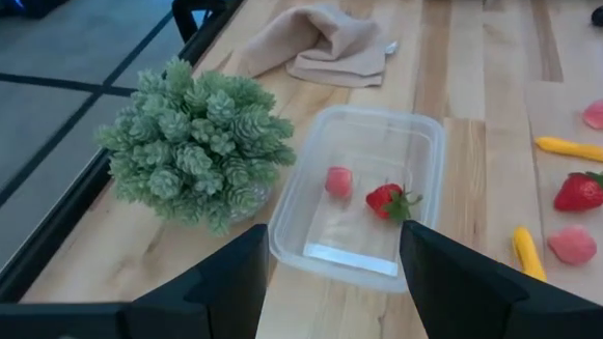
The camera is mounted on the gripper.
Compare the depth of the beige cloth located at column 317, row 44 and the small strawberry located at column 387, row 200; which is closer to the camera? -> the small strawberry
Does the green spiky plant located at column 198, row 144 or the spot at column 513, row 197 sit farther from the camera? -> the spot at column 513, row 197
What's the z-distance of the spot at column 81, row 32 from the camera? -> approximately 2576 millimetres
Need depth of the spot at column 268, row 125 from the camera. -> approximately 270 millimetres
Compute the depth of the spot at column 400, row 89 in camera coordinates. -> approximately 426 millimetres
Could you estimate how far the spot at column 309, row 196 is from the camera? -> approximately 339 millimetres
I need to know: is the spot at column 433, row 201 nearer the camera than the spot at column 468, row 176 is? -> yep
